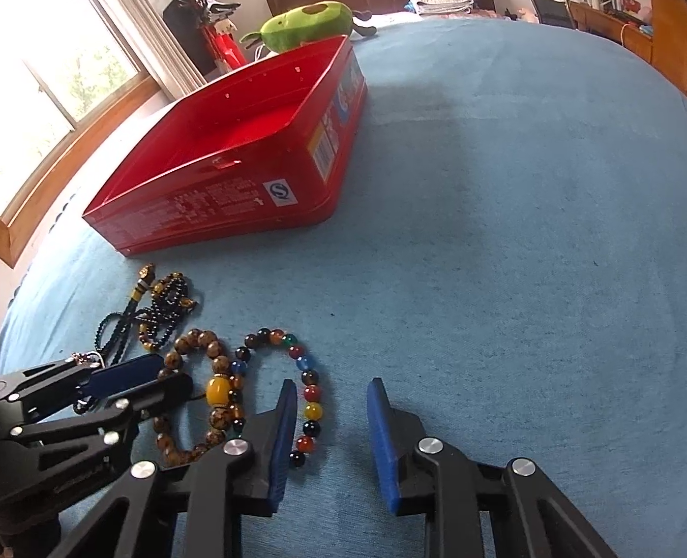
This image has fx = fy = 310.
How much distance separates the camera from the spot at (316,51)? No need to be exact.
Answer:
Its depth is about 0.28 metres.
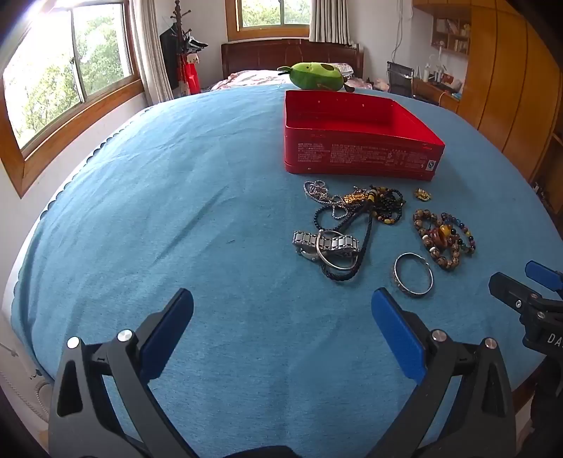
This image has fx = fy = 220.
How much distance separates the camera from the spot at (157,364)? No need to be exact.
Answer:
Its depth is about 0.06 metres.
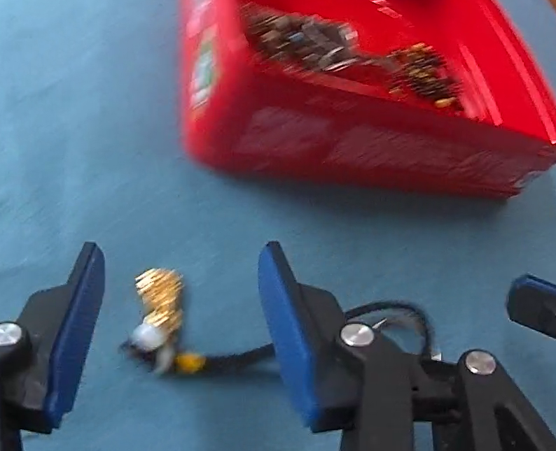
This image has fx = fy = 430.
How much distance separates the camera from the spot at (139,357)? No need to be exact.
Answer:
Its depth is about 0.15 metres.
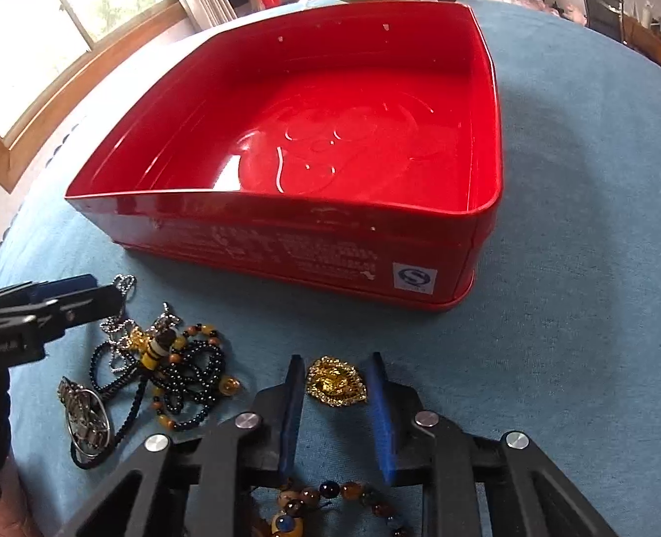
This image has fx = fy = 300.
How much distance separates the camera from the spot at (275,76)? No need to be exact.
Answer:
Its depth is about 0.26 metres.
